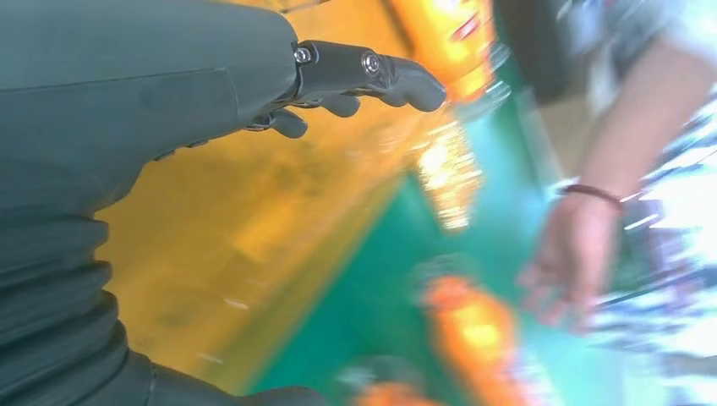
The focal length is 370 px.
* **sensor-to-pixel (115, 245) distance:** 18 cm
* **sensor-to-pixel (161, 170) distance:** 20 cm
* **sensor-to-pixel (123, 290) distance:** 18 cm
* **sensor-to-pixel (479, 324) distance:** 33 cm
